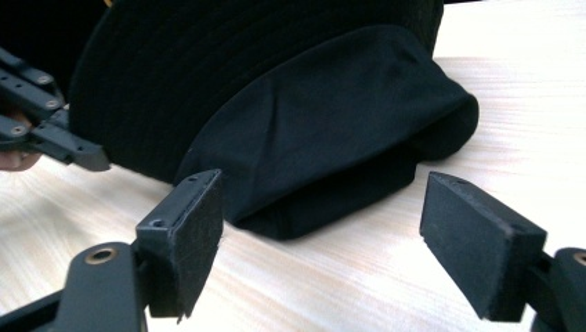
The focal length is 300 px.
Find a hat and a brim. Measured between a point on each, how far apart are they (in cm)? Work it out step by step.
Hat: pixel (293, 93), depth ~ 18.6 cm
Brim: pixel (176, 53), depth ~ 17.0 cm
Offset in the image plane ~ 7.0 cm
Depth offset = 18.6 - 17.0 = 1.6 cm
Total distance = sqrt(offset in the image plane**2 + depth offset**2) = sqrt(7.0**2 + 1.6**2) = 7.2 cm
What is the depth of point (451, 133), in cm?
19.4
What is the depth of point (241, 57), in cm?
17.7
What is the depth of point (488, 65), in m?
0.287
